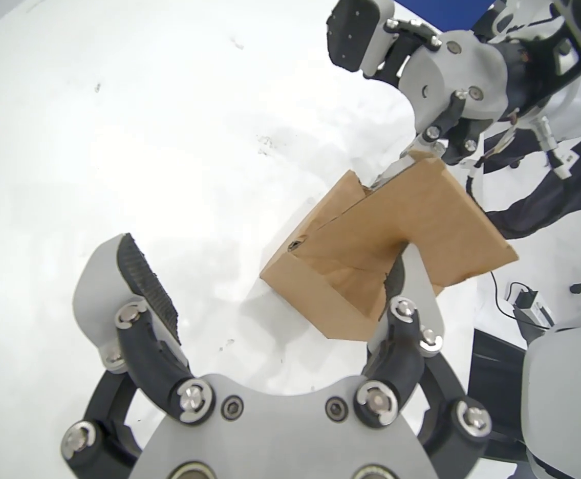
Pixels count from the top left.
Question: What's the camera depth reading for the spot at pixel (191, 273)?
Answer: 19.6 centimetres

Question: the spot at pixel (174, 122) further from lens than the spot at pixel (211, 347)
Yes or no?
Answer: yes

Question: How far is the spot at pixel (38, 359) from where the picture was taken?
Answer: 14.9 centimetres

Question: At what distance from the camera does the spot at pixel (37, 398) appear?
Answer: 14.3 centimetres

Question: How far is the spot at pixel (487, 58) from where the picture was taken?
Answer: 16.4 centimetres

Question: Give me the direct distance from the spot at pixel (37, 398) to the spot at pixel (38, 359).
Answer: 2.5 centimetres

